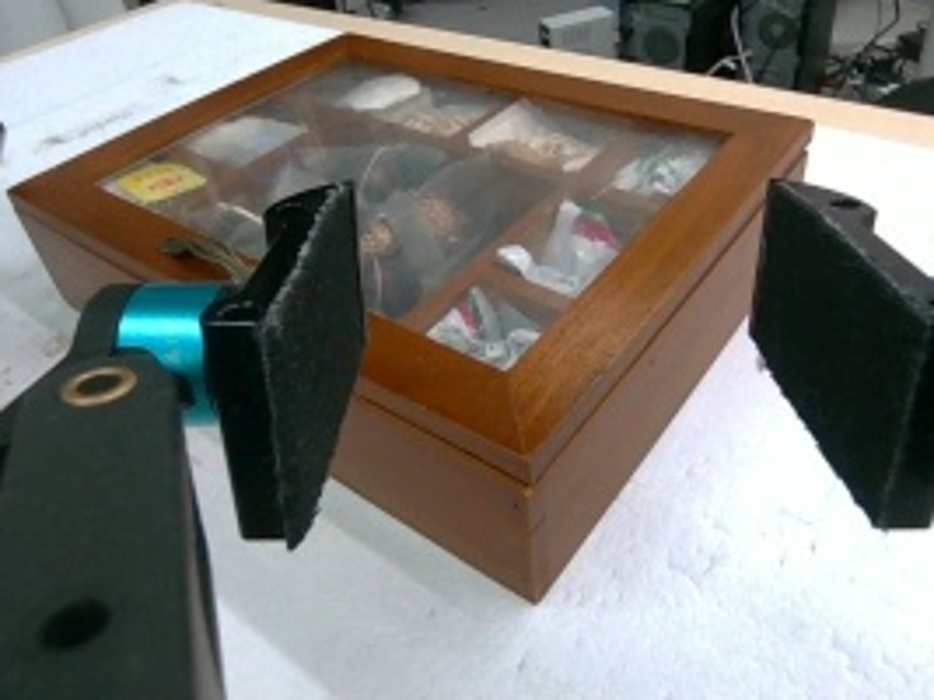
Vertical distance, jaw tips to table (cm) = 12.6
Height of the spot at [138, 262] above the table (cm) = 5.8
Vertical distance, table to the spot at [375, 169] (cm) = 5.2
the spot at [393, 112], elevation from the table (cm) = 5.4
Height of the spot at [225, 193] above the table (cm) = 5.1
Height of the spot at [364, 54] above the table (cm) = 5.8
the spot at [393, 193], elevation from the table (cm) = 5.1
